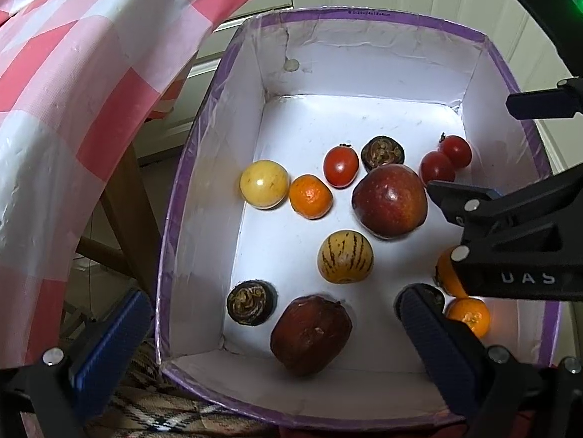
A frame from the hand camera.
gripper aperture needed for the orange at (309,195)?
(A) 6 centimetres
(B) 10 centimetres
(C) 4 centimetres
C
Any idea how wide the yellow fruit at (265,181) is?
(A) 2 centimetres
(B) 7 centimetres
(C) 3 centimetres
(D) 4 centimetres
D
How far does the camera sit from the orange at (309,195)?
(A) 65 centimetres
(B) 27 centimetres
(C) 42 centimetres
B
